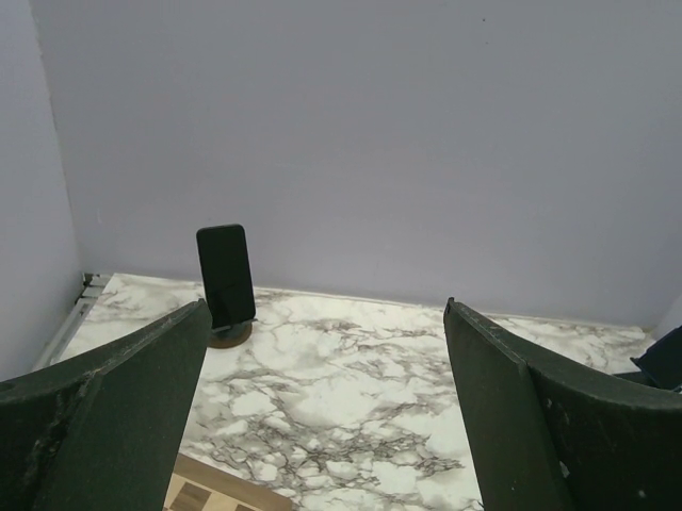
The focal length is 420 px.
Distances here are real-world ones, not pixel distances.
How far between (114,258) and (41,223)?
155 millimetres

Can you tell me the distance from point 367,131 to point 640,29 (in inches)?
16.32

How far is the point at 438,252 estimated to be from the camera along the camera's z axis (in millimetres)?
778

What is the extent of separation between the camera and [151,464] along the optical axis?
106 mm

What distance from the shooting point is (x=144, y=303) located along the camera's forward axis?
67.7 centimetres

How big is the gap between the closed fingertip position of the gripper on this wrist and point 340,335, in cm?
57.2

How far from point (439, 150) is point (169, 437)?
24.82 inches

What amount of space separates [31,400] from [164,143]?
0.64m

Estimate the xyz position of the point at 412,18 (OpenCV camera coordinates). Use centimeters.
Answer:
(9.4, -33.0, 56.4)

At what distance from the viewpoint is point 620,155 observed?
2.288ft

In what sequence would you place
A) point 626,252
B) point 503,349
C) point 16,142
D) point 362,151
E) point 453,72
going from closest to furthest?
point 503,349
point 16,142
point 453,72
point 362,151
point 626,252

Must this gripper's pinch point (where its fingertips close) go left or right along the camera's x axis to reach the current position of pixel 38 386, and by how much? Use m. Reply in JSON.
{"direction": "left", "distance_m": 0.050}

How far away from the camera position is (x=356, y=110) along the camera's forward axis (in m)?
0.62

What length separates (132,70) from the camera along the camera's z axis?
0.57 metres

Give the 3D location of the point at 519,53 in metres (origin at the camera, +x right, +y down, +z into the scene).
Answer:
(0.254, -0.299, 0.597)

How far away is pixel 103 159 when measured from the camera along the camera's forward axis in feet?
2.08

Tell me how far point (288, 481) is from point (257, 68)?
1.778 feet

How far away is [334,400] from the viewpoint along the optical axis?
59.6cm

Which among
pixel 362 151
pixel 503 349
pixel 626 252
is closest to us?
pixel 503 349

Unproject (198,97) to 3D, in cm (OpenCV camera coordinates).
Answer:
(-20.9, -23.6, 59.8)

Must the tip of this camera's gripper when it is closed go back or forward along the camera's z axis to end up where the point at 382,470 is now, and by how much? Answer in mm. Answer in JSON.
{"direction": "forward", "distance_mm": 374}

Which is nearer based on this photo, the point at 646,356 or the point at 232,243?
the point at 232,243

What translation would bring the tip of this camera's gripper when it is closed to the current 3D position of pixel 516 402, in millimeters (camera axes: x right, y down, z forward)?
(43, 12, -60)

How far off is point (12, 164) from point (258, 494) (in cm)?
49.0

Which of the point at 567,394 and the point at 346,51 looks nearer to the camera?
the point at 567,394

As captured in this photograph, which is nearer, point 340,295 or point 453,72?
point 453,72

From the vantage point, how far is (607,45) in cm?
60.0
